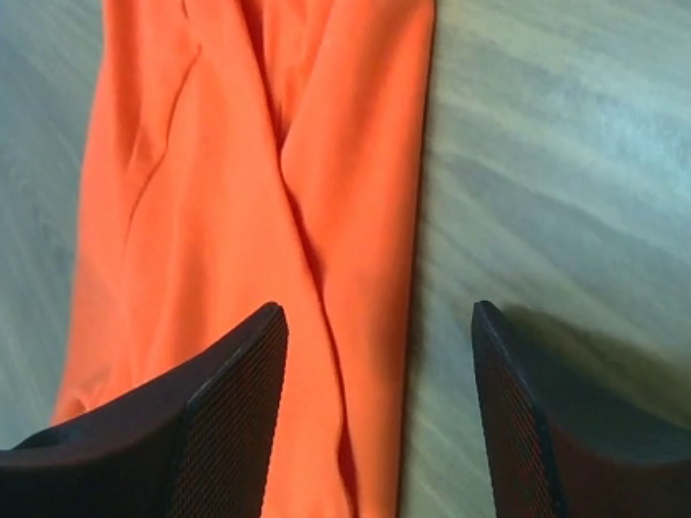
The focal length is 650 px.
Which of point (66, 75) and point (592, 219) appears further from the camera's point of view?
point (66, 75)

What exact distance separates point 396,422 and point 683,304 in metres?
0.080

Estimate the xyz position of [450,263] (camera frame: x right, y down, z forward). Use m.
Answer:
(0.026, 0.001, 0.161)

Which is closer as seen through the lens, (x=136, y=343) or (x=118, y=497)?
(x=118, y=497)

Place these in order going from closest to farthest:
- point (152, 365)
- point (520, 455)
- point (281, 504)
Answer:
1. point (520, 455)
2. point (281, 504)
3. point (152, 365)

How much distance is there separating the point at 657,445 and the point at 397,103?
114 millimetres

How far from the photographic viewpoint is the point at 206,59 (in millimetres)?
231

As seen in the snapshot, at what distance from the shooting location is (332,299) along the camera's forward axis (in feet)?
0.595

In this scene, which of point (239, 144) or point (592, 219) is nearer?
point (592, 219)

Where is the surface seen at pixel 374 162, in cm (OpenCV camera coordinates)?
(0.8, -2.5, 16.7)

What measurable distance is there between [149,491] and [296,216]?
12.4 centimetres

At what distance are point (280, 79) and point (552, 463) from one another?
0.154 metres

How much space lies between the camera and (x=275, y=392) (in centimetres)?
13.8

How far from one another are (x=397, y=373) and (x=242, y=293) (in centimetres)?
6.6

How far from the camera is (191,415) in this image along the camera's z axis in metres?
0.088

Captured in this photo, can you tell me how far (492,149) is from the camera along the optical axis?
0.150 m

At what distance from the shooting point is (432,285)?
0.166 m

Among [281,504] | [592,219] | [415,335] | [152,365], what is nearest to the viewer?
[592,219]

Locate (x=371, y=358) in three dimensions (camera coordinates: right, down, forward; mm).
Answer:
(7, 26, 169)

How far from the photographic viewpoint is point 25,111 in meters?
0.440

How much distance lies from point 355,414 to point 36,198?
1.069ft

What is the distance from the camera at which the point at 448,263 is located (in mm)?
161

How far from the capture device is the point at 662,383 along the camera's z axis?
0.394 feet
